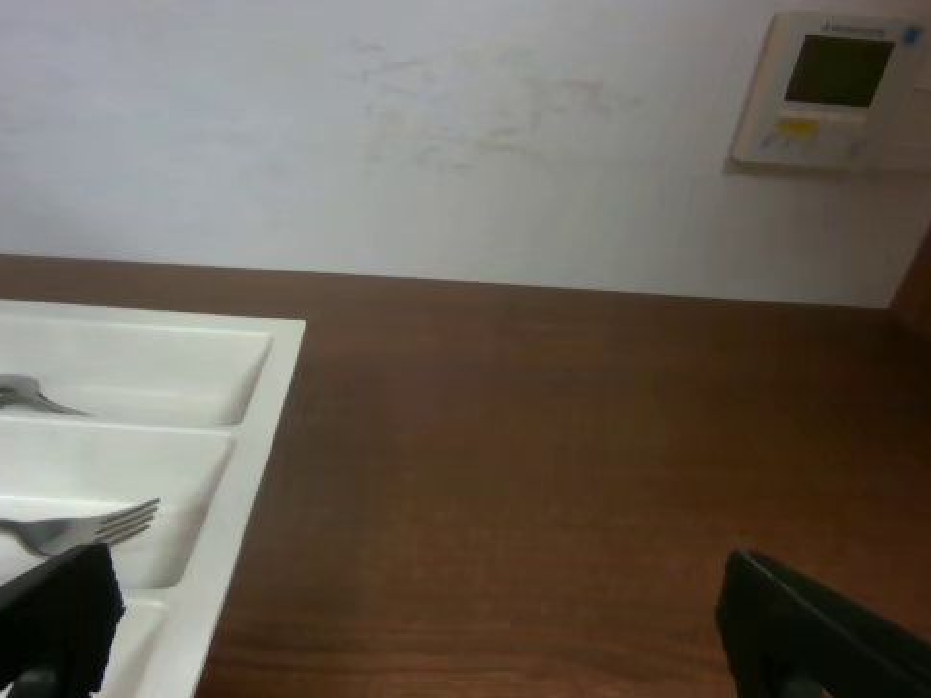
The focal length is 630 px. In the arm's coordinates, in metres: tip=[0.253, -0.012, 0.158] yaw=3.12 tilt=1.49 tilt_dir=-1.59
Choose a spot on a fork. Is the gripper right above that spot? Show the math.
Fork: pixel (49, 536)
Where the gripper would land: below the image
Error right in the image ≈ -0.164 m
Error up in the image ≈ 0.154 m
Image right, in the arm's axes = (cos(yaw), sin(yaw)) = (cos(3.12), sin(3.12)) = (-1.000, 0.022)
Image up, in the arm's axes = (-sin(yaw), cos(yaw)) = (-0.022, -1.000)
Move = error right · image right + error up · image up = -0.164 · (-1.000, 0.022) + 0.154 · (-0.022, -1.000) = (0.161, -0.158) m
Target = tip + move = (0.253, -0.012) + (0.161, -0.158) = (0.414, -0.170) m
Distance to move = √(0.161² + (-0.158)²) = 0.226 m
Lined up (within 0.02 m)? 0.226 ≥ 0.02, so no
